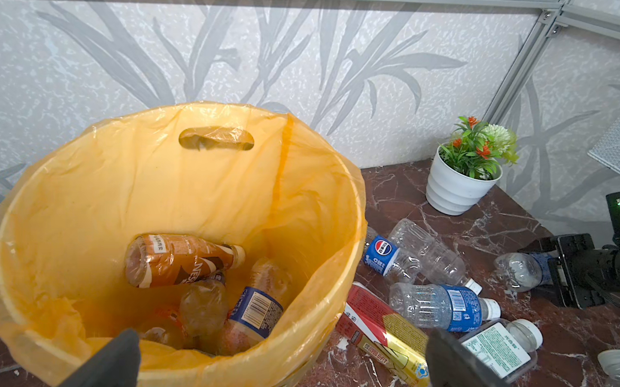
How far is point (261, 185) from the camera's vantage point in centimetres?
37.2

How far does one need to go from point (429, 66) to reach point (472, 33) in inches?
4.16

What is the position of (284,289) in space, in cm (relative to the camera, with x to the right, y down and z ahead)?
(-3.6, 11.7, 38.1)

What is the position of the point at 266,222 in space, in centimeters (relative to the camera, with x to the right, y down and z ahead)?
(-6.3, 3.7, 40.0)

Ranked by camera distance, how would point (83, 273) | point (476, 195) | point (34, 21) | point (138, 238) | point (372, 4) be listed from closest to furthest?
point (83, 273)
point (138, 238)
point (34, 21)
point (372, 4)
point (476, 195)

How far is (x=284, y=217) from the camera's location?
0.373 metres

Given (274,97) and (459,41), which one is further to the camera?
(459,41)

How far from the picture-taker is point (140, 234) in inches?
13.47

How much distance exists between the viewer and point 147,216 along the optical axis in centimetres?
34.1

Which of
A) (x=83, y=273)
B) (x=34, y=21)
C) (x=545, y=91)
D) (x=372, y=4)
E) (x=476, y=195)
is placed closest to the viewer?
(x=83, y=273)

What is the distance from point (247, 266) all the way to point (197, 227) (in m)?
0.098

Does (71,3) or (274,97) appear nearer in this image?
(71,3)

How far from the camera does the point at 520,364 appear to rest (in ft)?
1.455

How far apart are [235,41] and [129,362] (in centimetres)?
52.0

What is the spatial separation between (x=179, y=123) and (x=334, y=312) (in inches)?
9.86

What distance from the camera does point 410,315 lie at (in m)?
0.458

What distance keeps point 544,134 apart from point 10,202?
968mm

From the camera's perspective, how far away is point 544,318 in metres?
0.550

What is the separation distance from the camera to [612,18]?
1.947 feet

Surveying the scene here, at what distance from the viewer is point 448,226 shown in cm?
67.6

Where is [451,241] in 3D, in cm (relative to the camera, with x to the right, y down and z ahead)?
(29.2, 9.4, 64.5)

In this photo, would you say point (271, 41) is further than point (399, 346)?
Yes

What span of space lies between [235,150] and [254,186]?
2.08 inches
